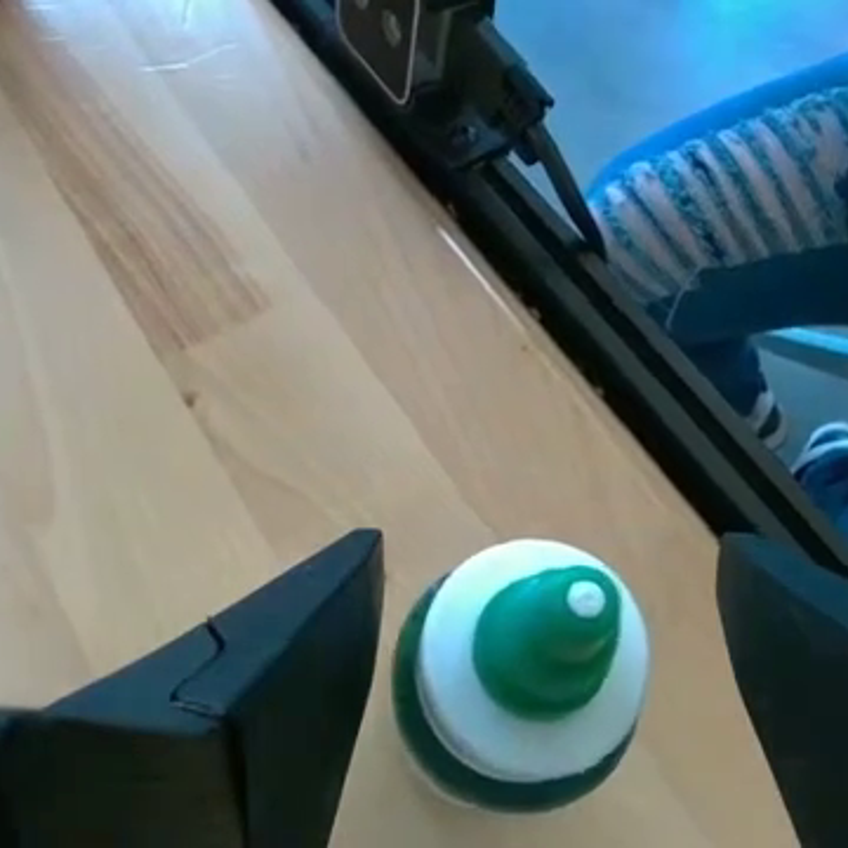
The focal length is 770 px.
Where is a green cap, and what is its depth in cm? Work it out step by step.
Pixel: (528, 672)
Edge pixels: (474, 641), (620, 641)
Span in pixels = 620 - 474 = 146 px
True span: about 1.6 cm
Depth = focal length * true span / span in pixels = 770 * 1.6 / 146 = 8.4 cm
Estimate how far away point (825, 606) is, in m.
0.08
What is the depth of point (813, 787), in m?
0.08
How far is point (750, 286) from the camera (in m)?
0.61
